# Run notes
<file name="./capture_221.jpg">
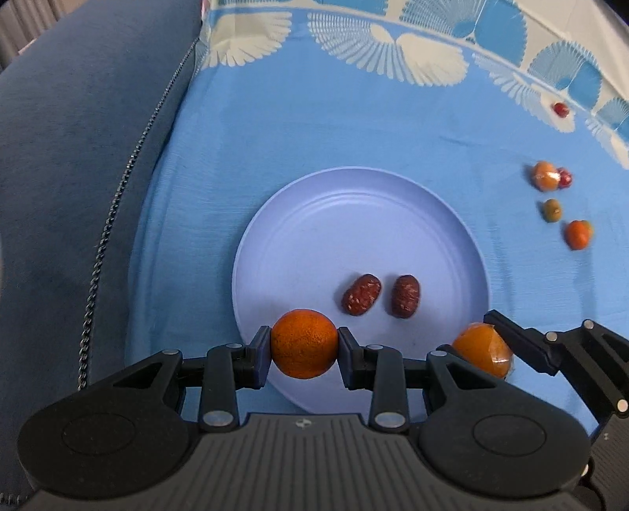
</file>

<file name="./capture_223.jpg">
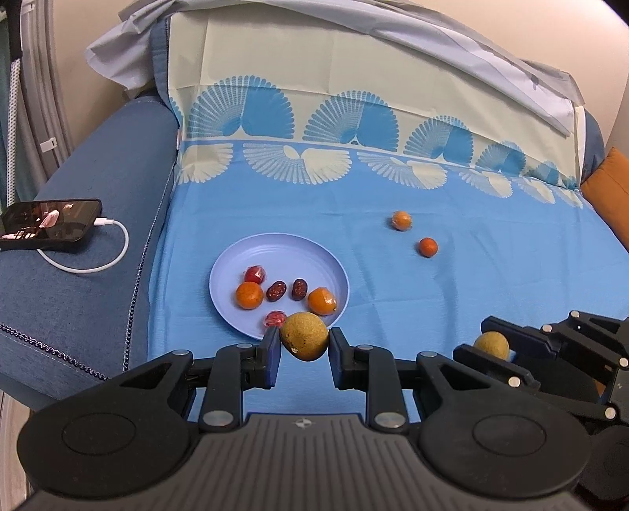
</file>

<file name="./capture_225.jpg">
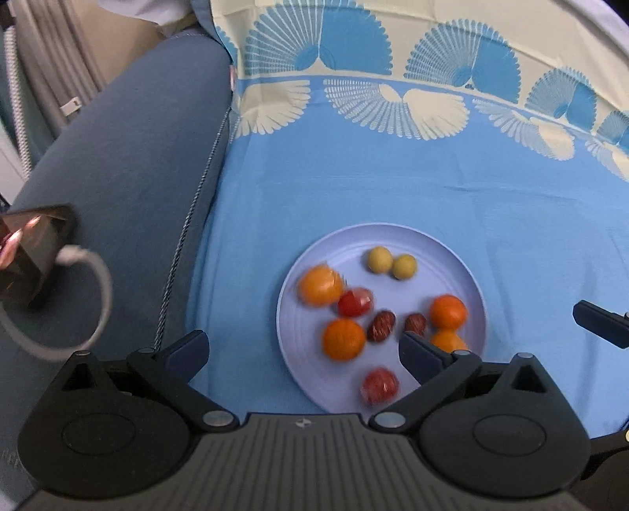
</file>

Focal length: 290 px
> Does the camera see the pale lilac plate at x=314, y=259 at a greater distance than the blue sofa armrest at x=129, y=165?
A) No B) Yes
B)
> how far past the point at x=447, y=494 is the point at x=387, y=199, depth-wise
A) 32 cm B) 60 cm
A)
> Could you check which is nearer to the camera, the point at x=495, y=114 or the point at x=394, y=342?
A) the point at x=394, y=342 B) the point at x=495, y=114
A)
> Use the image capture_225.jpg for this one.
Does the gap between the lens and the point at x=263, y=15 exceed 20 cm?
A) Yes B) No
A)
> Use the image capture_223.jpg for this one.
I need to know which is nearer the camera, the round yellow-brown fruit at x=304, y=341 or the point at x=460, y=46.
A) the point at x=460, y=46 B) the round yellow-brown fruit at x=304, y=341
B)
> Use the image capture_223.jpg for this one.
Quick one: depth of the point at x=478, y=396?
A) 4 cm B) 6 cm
B)
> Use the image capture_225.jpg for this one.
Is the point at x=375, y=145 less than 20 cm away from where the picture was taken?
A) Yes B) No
B)
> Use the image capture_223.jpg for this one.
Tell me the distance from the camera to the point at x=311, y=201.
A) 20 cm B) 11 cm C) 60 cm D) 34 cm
C)
